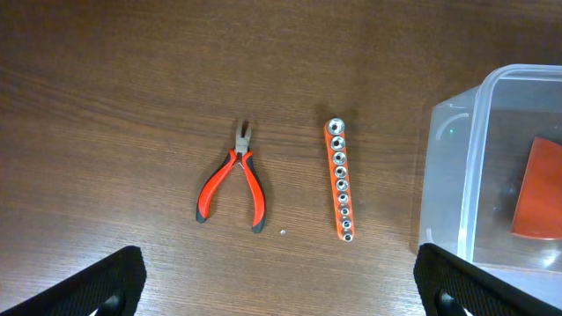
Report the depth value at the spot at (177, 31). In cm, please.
I'd estimate 29.7cm.
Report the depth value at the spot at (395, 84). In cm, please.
I'd estimate 28.7cm.
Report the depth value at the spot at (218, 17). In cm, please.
I'd estimate 29.5cm.
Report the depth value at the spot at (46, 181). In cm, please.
I'd estimate 30.8cm.
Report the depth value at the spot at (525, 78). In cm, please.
I'd estimate 18.7cm.
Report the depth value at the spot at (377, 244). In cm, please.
I'd estimate 29.2cm.
